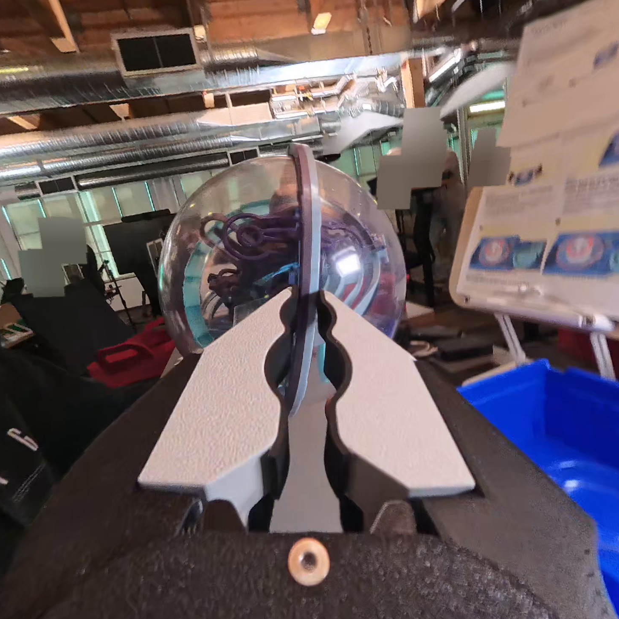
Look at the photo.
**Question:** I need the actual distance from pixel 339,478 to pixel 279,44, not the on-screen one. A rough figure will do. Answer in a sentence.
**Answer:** The distance from pixel 339,478 to pixel 279,44 is 4.3m.

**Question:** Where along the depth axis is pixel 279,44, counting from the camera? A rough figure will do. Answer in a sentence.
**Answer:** As far as I can tell, pixel 279,44 is 3.5m from the camera.

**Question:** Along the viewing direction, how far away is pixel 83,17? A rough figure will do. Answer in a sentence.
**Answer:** The picture puts pixel 83,17 at a depth of 3.5m.

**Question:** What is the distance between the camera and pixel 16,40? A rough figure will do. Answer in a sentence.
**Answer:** From the viewpoint of this photo, pixel 16,40 is 3.4m away.

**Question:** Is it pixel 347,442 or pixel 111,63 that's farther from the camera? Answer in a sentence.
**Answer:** Comparing pixel 111,63 and pixel 347,442, the more distant object is pixel 111,63.

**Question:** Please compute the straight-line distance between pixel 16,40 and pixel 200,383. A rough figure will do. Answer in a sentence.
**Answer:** The segment joining pixel 16,40 and pixel 200,383 has a length of 5.1m.

